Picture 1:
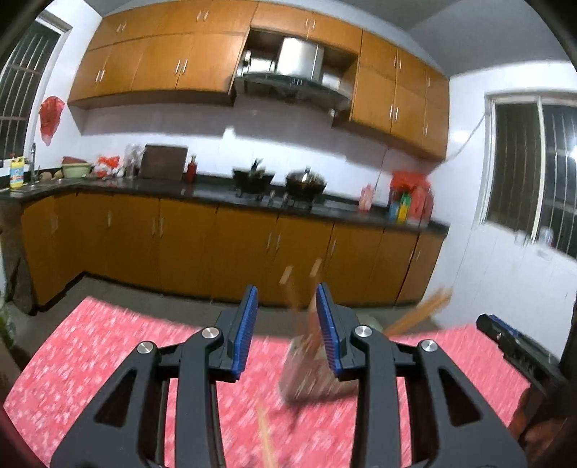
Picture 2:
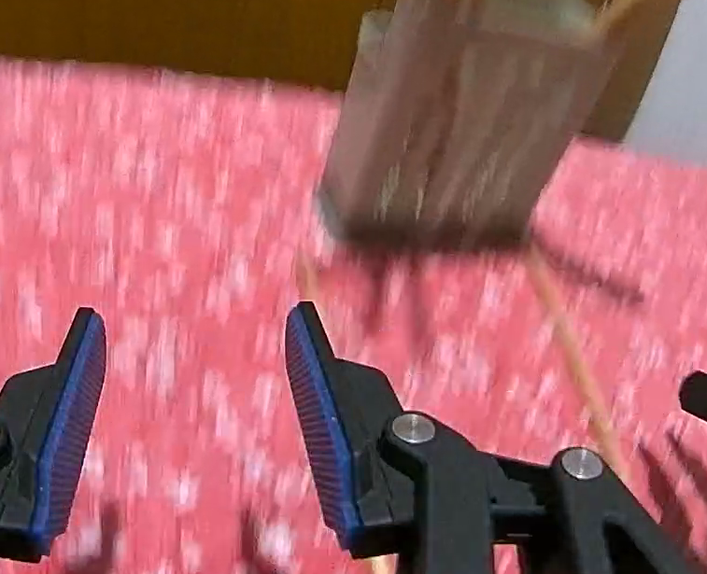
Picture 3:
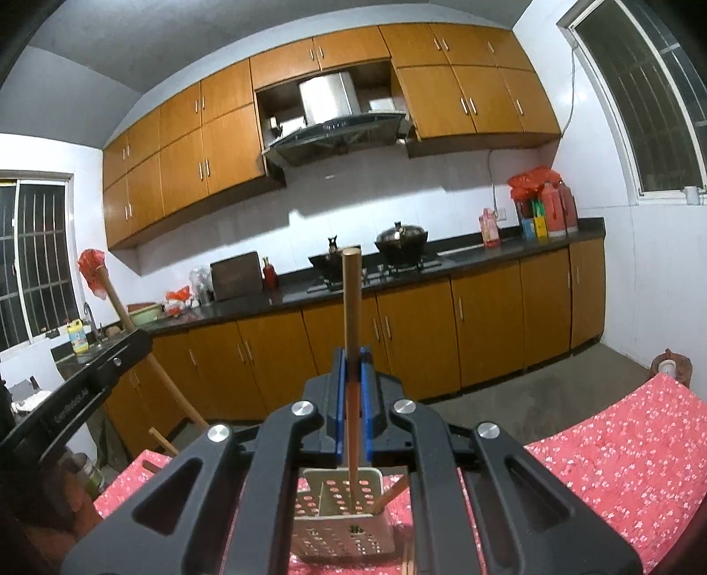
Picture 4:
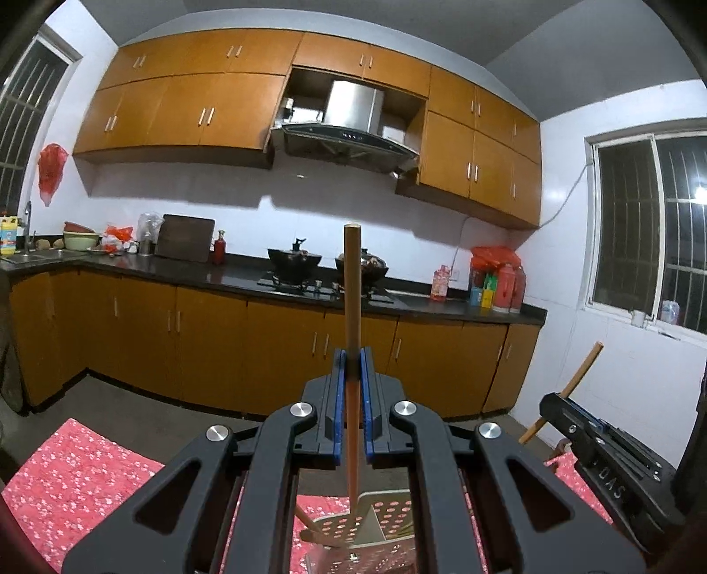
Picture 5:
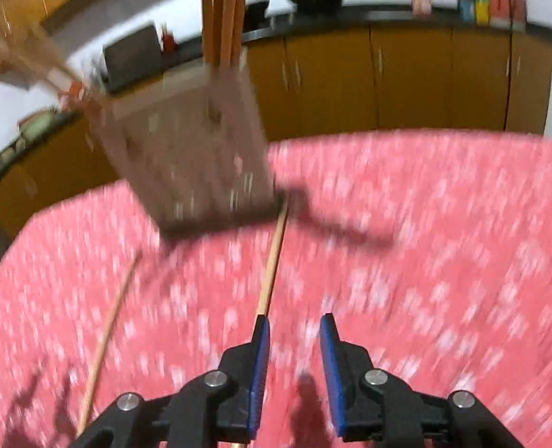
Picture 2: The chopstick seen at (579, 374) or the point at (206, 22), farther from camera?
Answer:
The point at (206, 22)
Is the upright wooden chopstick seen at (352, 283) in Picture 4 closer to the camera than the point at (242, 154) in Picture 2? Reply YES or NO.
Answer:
YES
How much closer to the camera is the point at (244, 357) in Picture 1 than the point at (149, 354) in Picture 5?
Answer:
0.11 meters
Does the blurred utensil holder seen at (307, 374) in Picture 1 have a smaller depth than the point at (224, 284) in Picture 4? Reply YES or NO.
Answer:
YES
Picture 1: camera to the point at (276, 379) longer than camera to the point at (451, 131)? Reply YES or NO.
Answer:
NO
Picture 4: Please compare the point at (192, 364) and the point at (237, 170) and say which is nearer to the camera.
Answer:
The point at (192, 364)
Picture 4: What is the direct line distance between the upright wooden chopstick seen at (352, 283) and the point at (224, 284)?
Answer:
1.26 meters
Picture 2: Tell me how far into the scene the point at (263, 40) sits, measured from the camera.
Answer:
1.35 meters
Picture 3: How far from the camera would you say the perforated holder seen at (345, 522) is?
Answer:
0.17 meters
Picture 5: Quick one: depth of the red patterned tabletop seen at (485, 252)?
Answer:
0.18 meters
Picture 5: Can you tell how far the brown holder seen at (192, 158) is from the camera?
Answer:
0.22 meters
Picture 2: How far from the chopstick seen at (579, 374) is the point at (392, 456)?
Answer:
0.25 meters
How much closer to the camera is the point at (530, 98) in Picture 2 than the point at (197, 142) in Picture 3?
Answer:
1.14 meters
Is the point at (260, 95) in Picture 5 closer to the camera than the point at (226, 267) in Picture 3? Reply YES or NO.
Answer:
YES
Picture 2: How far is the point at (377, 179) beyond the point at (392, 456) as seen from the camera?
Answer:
0.19 meters
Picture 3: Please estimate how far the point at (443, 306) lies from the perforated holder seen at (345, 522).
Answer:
1.22 meters
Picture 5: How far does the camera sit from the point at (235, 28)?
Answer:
0.15 meters
